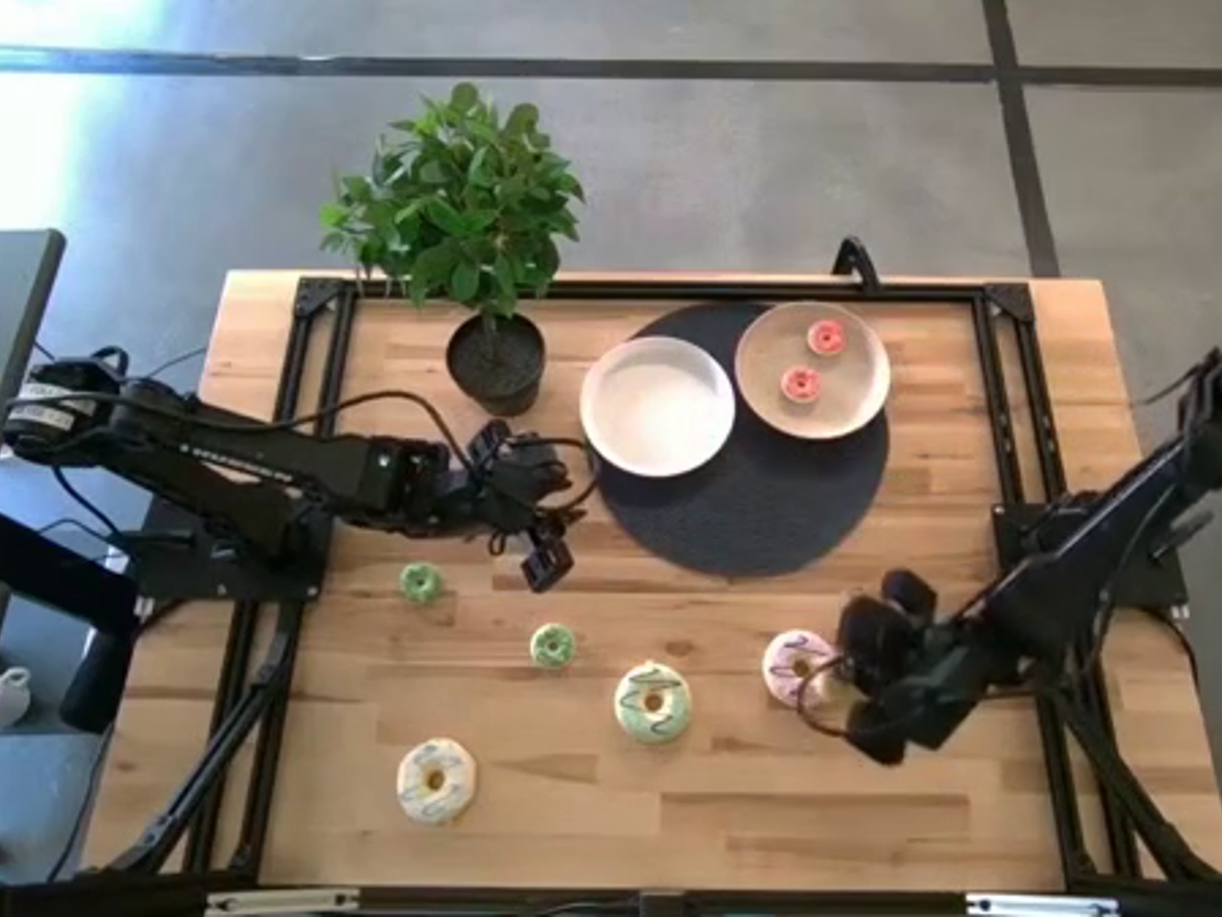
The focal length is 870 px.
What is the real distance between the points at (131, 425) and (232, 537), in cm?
25.5
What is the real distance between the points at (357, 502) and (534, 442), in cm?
17.6
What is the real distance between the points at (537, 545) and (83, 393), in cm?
40.3
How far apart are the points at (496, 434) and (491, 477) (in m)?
0.16
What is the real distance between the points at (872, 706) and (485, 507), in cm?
39.7
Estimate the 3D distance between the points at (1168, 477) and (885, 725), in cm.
32.4
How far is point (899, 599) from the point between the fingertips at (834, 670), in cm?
11.3
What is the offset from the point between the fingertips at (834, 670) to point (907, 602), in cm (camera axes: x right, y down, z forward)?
6.2, -8.2, -5.2
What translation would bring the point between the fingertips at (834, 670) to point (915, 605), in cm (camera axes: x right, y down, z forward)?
7.1, -7.8, -4.7
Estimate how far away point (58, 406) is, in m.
0.68
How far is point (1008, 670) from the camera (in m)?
0.70
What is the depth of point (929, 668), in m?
0.71
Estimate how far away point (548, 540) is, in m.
0.84
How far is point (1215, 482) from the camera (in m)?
0.65
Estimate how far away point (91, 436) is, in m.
0.66
